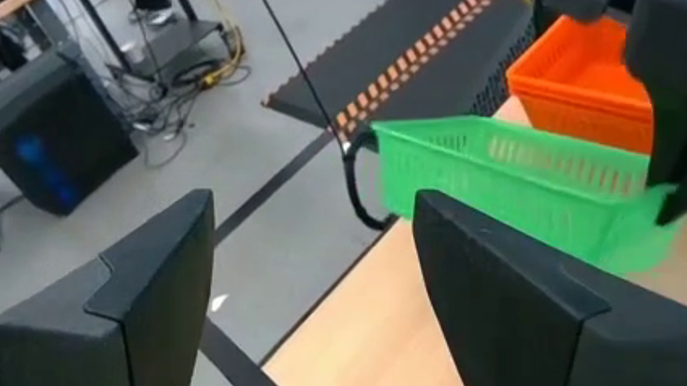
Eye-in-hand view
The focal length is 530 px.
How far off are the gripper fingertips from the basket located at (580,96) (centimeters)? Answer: approximately 31.1 cm
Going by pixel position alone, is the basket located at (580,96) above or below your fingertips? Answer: above
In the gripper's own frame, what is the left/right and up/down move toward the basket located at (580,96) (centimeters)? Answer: right 19.8 cm / down 4.3 cm
